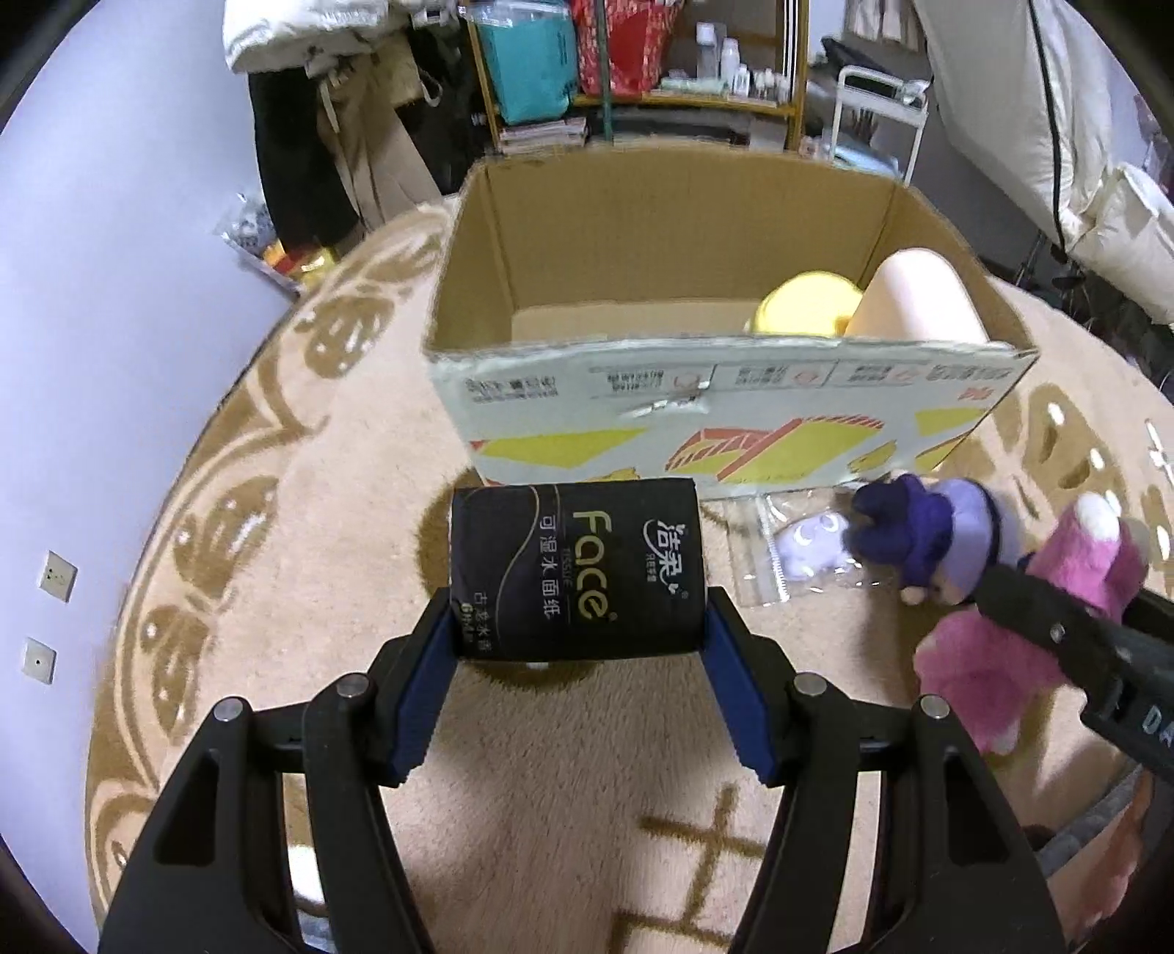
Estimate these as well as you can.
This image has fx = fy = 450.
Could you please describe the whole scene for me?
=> A gripper is working over a beige and brown patterned surface, with a cardboard box and some small plush toys in front of it. Behind them are hanging clothes, a shelf with bottles and bags, and a small white rack, with a pale wall on the left.
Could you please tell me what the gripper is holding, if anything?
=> It is holding a black tissue pack with "Face" printed on it.
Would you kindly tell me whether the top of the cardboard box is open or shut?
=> It is open.
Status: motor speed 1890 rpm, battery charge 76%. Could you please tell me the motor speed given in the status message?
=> 1890 rpm
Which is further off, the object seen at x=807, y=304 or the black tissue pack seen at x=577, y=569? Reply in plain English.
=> the object seen at x=807, y=304
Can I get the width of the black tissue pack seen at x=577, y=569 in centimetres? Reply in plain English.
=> Just about 4.3 cm.
